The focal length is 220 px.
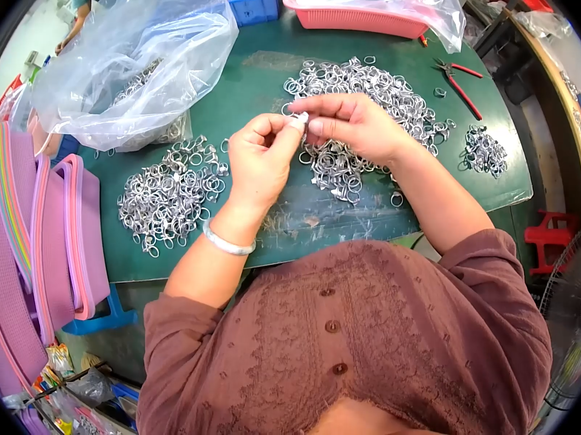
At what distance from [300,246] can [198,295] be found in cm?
14.8

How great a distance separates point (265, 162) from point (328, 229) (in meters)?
0.140

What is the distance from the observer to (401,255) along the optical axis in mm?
219

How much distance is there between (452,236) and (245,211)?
25.0cm

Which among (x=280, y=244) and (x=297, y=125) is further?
(x=280, y=244)

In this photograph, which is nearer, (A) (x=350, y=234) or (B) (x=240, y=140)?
(B) (x=240, y=140)

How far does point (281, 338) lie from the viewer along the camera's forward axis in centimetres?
17.5

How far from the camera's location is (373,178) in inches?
11.65

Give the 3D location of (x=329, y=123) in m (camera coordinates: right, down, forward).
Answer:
(0.040, -0.096, 0.211)

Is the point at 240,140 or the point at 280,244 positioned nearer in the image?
the point at 240,140

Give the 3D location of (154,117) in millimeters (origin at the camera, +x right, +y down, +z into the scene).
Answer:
(-141, -105, 183)

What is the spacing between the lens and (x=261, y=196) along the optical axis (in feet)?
0.696

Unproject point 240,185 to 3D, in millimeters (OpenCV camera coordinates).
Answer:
(-49, -31, 212)

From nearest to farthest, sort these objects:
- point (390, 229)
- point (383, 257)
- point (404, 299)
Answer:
point (404, 299), point (383, 257), point (390, 229)

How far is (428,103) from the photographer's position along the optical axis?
289 millimetres

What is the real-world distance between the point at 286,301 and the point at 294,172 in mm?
175

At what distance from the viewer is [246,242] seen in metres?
0.244

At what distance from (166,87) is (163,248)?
0.240 m

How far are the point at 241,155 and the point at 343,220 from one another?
0.162 meters

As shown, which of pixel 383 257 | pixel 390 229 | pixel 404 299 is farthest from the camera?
pixel 390 229

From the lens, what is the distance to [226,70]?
32.6cm

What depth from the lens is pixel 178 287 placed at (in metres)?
0.238

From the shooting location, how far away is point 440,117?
285mm
